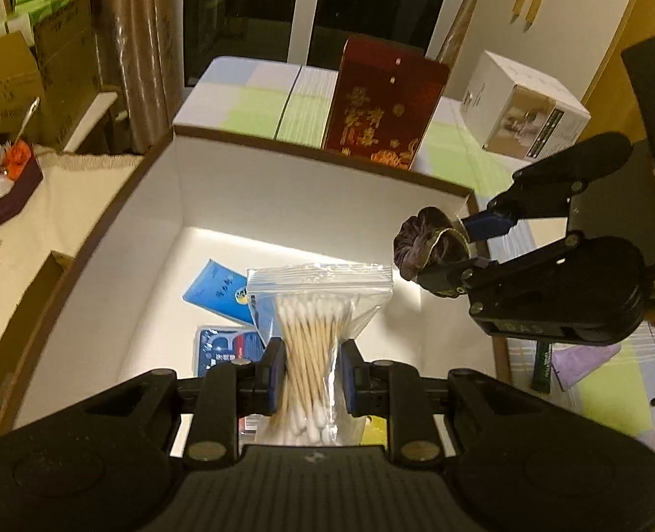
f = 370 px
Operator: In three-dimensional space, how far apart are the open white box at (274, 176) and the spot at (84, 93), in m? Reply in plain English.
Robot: Close to 1.078 m.
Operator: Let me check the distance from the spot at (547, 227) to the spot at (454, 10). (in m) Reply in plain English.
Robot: About 1.256 m, straight-line.
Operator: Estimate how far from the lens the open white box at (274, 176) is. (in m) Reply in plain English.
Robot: I'd say 0.279 m.
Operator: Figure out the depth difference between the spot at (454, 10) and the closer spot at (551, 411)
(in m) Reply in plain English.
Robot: Roughly 1.113 m.
